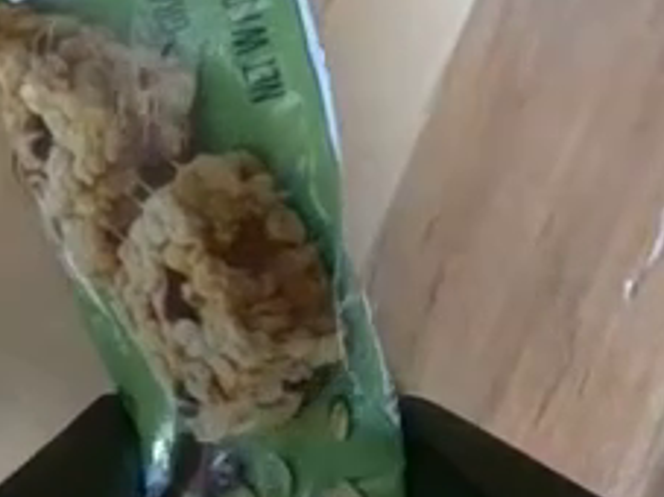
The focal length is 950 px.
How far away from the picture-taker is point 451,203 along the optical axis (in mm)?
107

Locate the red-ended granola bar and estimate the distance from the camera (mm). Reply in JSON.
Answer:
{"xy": [176, 241], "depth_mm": 83}

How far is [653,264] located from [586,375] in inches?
0.55

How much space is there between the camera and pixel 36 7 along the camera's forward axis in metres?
0.080

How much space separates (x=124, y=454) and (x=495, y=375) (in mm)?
45

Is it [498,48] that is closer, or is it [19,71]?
[19,71]

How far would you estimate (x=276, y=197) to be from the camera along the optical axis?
84mm

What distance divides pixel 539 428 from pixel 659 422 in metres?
0.013

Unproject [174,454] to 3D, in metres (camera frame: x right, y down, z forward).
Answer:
(-0.015, 0.019, 0.088)

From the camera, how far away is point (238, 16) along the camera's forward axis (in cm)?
8.2

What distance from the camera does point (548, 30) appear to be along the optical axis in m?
0.105

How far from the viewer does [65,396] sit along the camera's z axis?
0.108m

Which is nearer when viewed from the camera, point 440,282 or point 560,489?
point 560,489

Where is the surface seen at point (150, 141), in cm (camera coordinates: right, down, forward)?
(-1.6, -0.9, 8.2)

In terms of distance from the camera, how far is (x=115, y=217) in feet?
0.273

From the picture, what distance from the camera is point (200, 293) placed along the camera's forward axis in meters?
0.084
